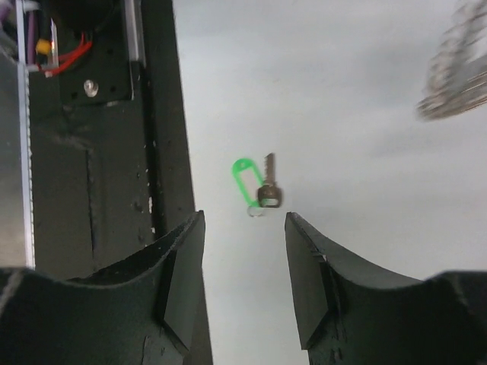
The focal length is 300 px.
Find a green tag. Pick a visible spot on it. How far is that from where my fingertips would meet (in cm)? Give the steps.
Where the fingertips would meet: at (244, 218), depth: about 14.9 cm
Green tag: at (247, 175), depth: about 28.7 cm
Ahead = object depth - fingertip depth = 28.7 - 14.9 = 13.8 cm
Right of the fingertips: about 0.2 cm
Down from the fingertips: about -2.6 cm
Distance = sqrt(ahead^2 + right^2 + down^2) = sqrt(13.8^2 + 0.2^2 + (-2.6)^2) = 14.0 cm
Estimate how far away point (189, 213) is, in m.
0.291
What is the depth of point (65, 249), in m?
0.285
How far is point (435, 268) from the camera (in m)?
0.268
